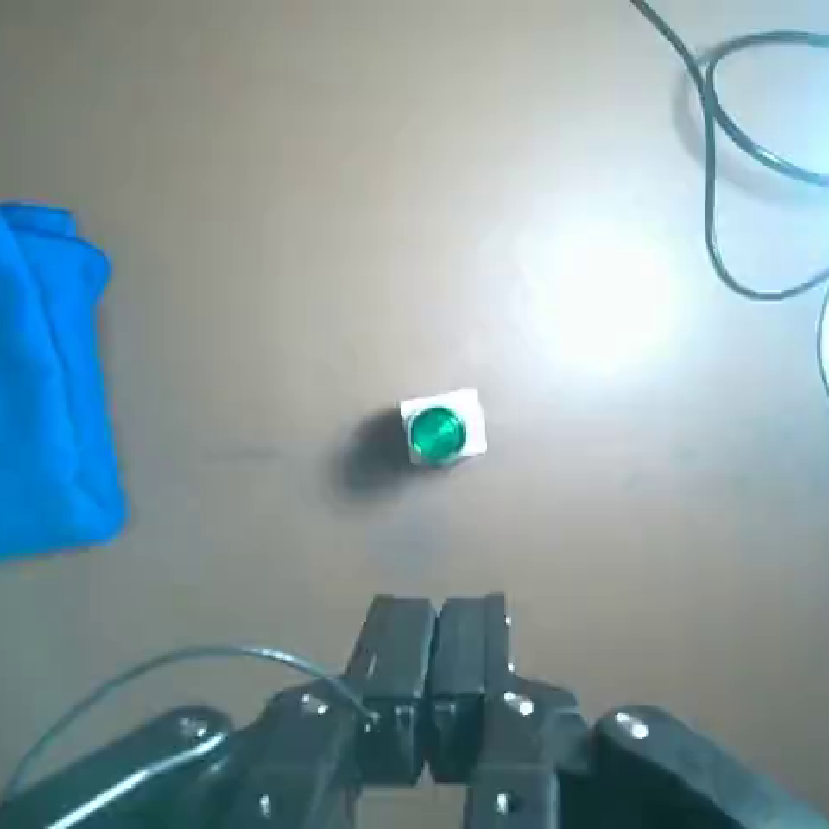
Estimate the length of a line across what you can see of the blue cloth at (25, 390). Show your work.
Physical span ~ 17.9 cm
Endpoints: (25, 204), (25, 555)
Span in the image = 555 - 204 = 351 px
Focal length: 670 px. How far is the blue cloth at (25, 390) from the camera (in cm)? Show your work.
Distance from the camera = focal length * physical span / span in the image = 670 * 17.9 / 351 = 34.2 cm
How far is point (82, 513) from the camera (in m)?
0.341
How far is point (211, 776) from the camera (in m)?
0.090
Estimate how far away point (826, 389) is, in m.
0.357
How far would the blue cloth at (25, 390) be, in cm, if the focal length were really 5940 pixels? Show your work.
Distance from the camera = focal length * physical span / span in the image = 5940 * 17.9 / 351 = 302.9 cm
